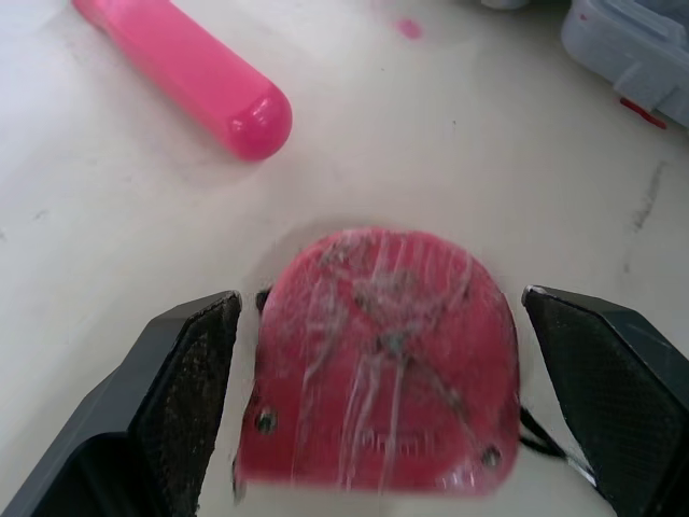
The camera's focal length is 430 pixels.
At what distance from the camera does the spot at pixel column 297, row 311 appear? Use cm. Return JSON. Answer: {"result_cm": 9.2}
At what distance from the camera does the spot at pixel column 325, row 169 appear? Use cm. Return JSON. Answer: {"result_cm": 12.5}
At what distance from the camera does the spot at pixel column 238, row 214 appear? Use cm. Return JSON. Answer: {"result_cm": 11.9}
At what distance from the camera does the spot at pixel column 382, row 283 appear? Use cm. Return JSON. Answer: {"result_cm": 9.4}
